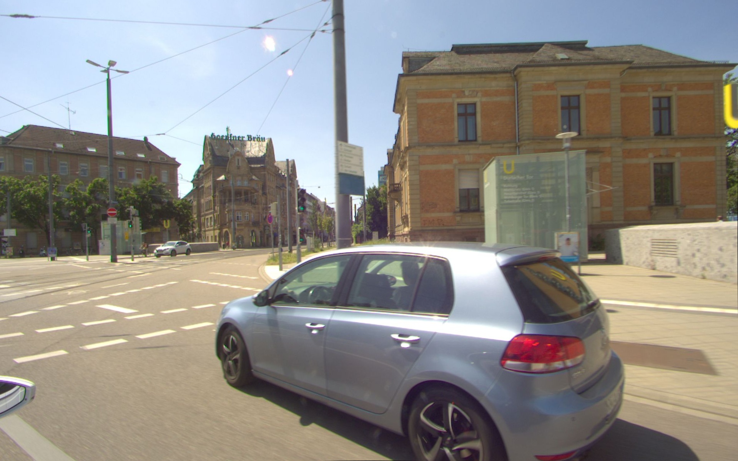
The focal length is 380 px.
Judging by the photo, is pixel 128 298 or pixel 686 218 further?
pixel 686 218

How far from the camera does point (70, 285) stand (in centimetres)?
1248

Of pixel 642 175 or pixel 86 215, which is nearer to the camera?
pixel 642 175

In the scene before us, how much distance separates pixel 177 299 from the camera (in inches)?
380

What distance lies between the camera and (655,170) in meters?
24.8

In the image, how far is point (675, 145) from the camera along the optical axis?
77.7ft

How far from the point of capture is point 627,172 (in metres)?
23.7

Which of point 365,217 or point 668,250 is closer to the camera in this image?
point 668,250

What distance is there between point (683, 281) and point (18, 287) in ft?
64.3

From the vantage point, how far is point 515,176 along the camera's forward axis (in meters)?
15.0

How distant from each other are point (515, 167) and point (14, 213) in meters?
64.1

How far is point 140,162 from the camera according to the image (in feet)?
219

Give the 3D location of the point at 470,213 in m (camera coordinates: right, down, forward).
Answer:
(6.30, -1.43, 23.52)

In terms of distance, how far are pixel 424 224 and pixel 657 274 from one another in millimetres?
13898

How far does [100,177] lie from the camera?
62738 millimetres

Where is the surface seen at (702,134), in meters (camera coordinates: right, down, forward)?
(20.96, -6.24, 23.72)

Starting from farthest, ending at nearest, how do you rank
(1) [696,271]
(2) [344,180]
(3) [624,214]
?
(3) [624,214] > (1) [696,271] > (2) [344,180]

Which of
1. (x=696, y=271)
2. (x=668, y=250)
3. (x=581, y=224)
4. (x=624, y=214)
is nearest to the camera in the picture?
(x=696, y=271)

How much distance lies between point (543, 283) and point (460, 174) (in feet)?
74.7

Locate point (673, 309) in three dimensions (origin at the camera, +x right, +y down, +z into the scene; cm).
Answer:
(542, 124, 673)

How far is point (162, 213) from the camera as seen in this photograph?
6234 cm

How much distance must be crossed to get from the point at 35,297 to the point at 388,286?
11.4 m

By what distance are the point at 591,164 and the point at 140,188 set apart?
59.9 meters
